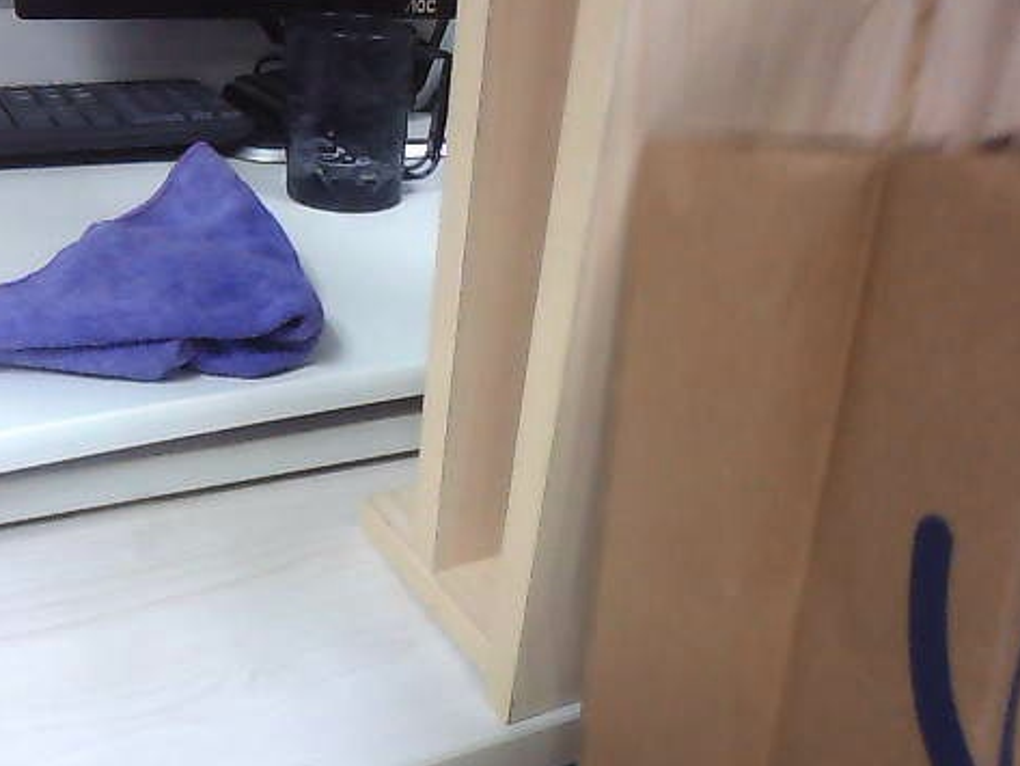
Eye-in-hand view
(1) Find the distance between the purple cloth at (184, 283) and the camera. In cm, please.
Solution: 39.2 centimeters
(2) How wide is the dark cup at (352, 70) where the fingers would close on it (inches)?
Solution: 2.7 inches
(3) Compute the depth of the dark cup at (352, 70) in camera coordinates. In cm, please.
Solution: 55.0 centimeters
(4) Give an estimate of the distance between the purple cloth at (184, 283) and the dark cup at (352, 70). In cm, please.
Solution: 22.5 centimeters
